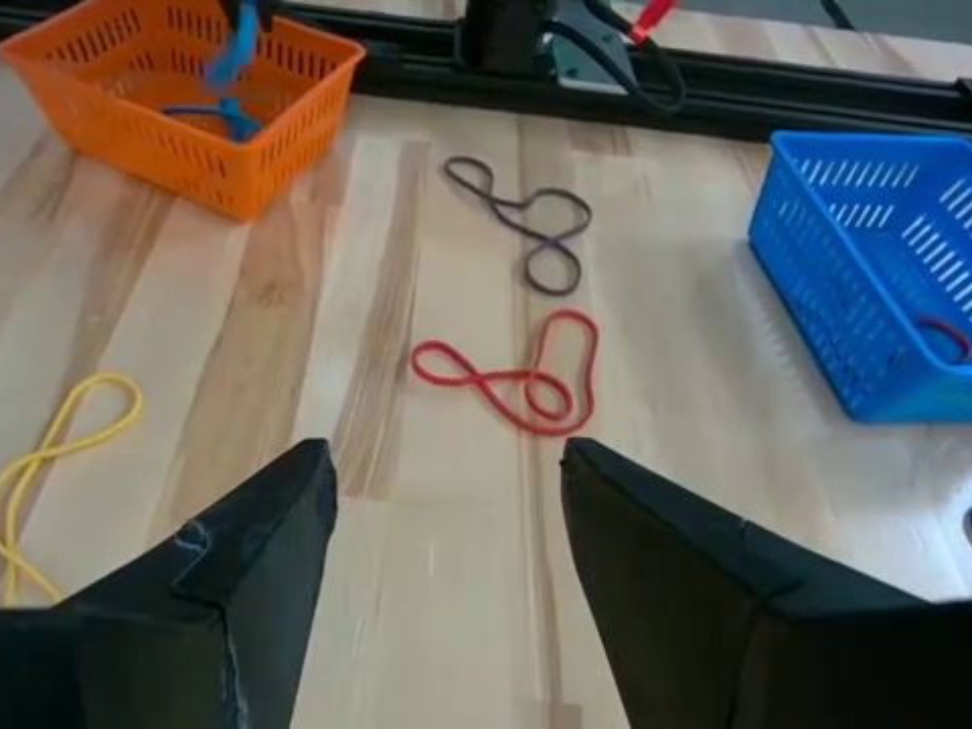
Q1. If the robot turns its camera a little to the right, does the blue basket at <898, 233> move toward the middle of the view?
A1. Yes.

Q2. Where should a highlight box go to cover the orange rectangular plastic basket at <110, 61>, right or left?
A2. Left.

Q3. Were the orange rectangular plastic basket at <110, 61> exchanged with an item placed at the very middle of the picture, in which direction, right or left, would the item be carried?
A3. Left.

